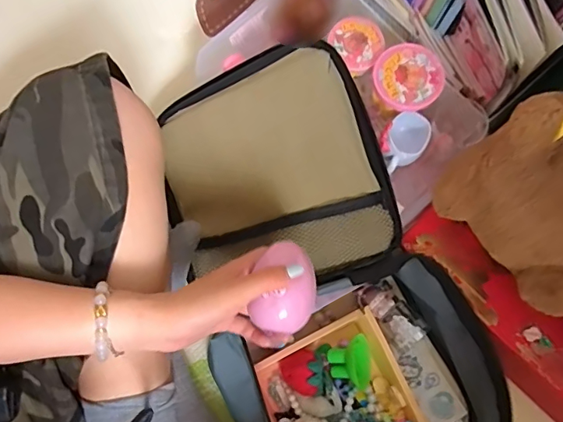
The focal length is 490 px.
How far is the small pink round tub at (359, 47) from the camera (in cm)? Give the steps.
Edge pixels: (336, 22), (370, 69)
True size ~ 5.8 cm
Size in the image = sqrt((370 - 336)**2 + (69 - 22)**2) = 58 px
Distance from the camera = focal length * true size / size in the image = 490 * 5.8 / 58 = 49.0 cm
